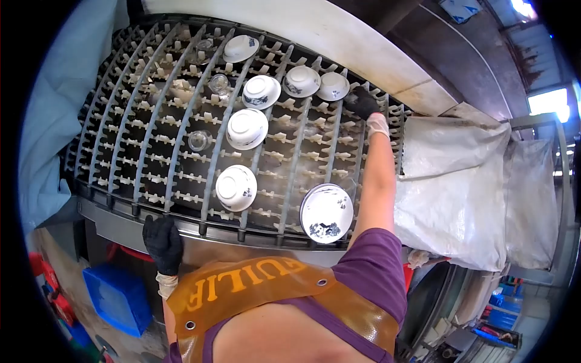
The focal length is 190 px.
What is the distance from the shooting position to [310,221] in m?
0.47

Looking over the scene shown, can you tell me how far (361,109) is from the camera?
48.6 cm

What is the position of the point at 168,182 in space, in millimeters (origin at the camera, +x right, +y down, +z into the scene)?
(-330, 7, 368)

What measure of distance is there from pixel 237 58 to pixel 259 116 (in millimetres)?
204

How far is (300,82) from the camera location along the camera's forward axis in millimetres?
479

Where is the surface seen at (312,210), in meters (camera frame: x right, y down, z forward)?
(0.021, 0.079, 0.474)

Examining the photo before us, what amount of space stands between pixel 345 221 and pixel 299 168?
0.35 metres

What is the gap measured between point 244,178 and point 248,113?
16.0 cm

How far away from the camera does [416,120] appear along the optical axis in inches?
25.43

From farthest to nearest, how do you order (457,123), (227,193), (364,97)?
(457,123), (364,97), (227,193)

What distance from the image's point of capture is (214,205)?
17.64 inches

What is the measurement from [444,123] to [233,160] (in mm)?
823

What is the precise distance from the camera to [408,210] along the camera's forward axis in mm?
605

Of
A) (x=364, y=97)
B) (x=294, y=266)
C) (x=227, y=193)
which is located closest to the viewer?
(x=294, y=266)

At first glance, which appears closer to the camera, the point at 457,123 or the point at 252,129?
the point at 252,129

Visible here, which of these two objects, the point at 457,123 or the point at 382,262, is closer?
the point at 382,262

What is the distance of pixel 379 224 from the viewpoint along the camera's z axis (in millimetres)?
304

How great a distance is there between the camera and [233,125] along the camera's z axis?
414mm

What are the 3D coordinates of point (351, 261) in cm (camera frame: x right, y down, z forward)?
(7.0, 11.9, 24.8)

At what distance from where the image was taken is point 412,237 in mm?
503

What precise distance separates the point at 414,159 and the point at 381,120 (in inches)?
12.39

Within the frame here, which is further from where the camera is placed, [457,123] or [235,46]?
[457,123]

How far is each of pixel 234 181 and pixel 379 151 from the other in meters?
0.35
